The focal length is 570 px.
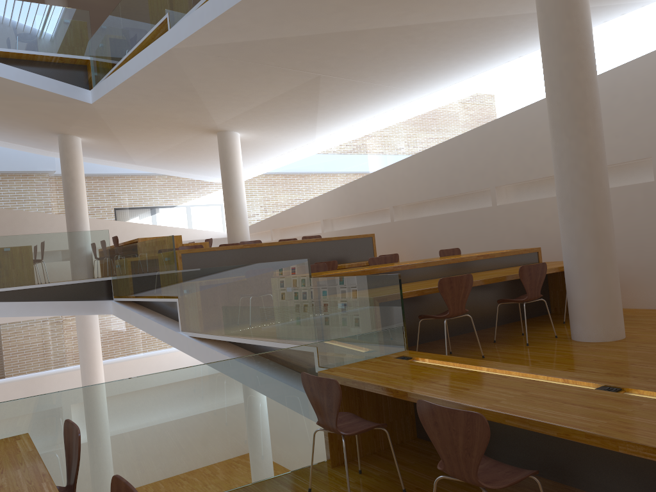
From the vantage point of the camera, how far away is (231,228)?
10725mm

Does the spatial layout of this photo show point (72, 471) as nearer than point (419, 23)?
Yes

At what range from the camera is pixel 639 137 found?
6.17 m

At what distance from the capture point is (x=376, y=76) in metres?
7.86

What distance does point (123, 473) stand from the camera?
122 inches

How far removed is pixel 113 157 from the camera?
1325 cm

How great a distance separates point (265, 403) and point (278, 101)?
6.29m

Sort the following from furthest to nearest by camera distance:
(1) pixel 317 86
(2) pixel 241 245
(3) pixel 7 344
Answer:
(3) pixel 7 344 > (1) pixel 317 86 > (2) pixel 241 245

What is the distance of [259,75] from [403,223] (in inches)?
135

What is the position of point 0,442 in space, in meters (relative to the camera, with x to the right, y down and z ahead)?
(-1.57, 0.94, 2.72)

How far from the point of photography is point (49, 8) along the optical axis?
8.93 m

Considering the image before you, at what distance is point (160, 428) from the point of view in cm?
320

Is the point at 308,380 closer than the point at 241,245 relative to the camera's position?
Yes

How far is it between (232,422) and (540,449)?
5.78 feet

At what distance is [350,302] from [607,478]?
2193mm

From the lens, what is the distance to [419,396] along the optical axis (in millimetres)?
2828

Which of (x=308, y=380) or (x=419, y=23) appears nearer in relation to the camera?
(x=308, y=380)

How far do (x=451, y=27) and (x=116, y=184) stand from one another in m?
10.0

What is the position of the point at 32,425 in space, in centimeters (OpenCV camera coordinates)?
(-150, 92, 290)

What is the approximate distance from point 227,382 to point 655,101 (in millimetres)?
5368

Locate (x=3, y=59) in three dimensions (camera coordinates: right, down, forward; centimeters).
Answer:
(-501, -288, 877)

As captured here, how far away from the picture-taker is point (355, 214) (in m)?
10.8

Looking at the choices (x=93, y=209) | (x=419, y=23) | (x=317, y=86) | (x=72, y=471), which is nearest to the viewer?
(x=72, y=471)
